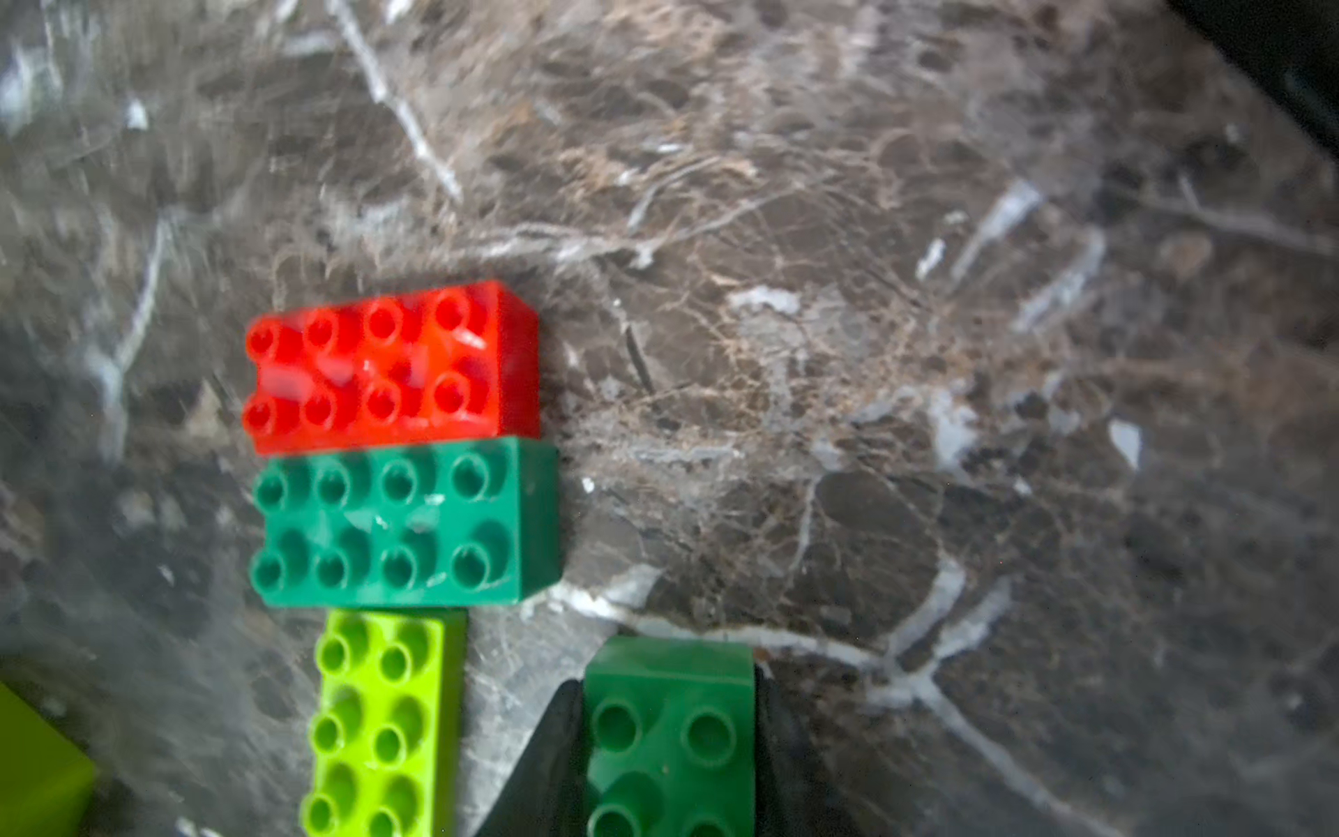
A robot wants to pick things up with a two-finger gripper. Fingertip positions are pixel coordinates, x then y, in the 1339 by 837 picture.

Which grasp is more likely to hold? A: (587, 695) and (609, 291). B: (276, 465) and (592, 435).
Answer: B

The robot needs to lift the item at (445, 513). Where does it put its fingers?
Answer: [[394, 636], [463, 273]]

